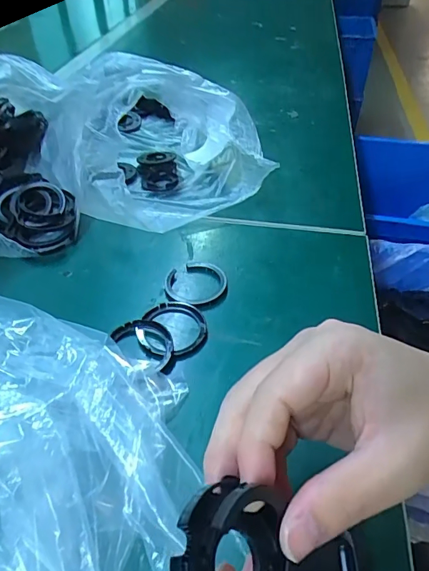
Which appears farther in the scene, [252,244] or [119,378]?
[252,244]

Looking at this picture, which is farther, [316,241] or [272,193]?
[272,193]

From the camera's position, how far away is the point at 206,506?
0.16 meters

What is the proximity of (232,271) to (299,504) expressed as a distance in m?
0.23

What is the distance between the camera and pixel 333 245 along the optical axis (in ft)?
1.34

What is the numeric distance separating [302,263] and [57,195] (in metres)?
0.24

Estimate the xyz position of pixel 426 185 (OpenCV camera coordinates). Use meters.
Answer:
(0.577, -0.271, 1.210)

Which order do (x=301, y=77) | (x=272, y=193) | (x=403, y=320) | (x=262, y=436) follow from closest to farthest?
(x=262, y=436), (x=272, y=193), (x=301, y=77), (x=403, y=320)

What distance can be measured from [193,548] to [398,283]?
2.777ft

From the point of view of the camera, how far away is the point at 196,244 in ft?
1.32

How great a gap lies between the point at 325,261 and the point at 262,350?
0.385ft

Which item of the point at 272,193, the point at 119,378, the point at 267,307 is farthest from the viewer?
the point at 272,193

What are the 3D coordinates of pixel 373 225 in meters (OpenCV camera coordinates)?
(0.338, -0.127, 0.946)

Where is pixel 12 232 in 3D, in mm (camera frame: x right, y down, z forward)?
(-182, -47, 399)

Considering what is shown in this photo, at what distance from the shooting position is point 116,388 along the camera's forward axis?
0.787 feet

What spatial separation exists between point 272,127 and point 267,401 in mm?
480

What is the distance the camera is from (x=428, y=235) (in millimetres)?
932

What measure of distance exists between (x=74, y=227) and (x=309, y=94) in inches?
16.33

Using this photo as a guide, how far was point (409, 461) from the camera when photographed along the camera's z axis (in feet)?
0.54

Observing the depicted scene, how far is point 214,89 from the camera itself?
45.2 centimetres

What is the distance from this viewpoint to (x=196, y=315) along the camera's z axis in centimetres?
33.9

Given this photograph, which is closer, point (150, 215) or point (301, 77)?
point (150, 215)

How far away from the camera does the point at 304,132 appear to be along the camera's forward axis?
563 mm
